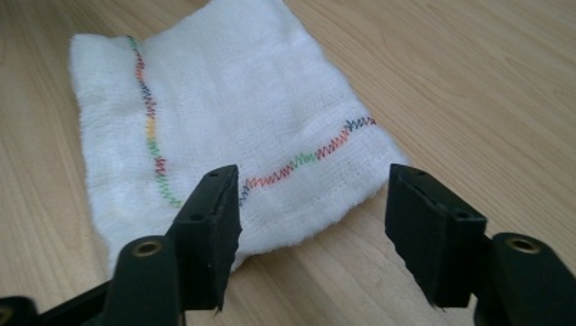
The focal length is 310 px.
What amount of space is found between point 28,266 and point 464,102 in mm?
253

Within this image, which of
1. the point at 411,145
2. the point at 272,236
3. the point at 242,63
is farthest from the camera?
the point at 411,145

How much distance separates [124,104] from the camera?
0.151m

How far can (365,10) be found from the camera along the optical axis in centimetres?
24.8

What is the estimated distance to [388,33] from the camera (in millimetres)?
235

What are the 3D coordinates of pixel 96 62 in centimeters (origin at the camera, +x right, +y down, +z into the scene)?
(-9.5, -5.0, 15.5)

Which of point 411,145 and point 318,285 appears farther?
point 411,145

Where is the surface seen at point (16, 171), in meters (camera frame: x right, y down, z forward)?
(-0.137, 0.004, 0.156)

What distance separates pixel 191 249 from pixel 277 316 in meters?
0.079

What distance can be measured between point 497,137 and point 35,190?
0.843 ft

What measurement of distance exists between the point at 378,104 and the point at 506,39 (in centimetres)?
13.4

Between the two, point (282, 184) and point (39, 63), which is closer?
point (282, 184)

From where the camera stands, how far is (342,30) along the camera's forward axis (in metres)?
0.233

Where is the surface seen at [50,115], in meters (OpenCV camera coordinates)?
(-0.135, -0.027, 0.176)

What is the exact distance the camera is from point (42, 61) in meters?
0.197

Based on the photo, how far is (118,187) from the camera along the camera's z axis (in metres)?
0.131

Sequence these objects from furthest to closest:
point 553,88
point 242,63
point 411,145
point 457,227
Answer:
point 553,88, point 411,145, point 242,63, point 457,227

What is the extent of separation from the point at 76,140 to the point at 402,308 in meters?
0.185

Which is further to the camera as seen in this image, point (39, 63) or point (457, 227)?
point (39, 63)

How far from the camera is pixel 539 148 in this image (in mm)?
188

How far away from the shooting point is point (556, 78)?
222 millimetres

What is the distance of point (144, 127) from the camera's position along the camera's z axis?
0.146 metres

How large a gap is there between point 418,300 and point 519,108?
0.494 feet
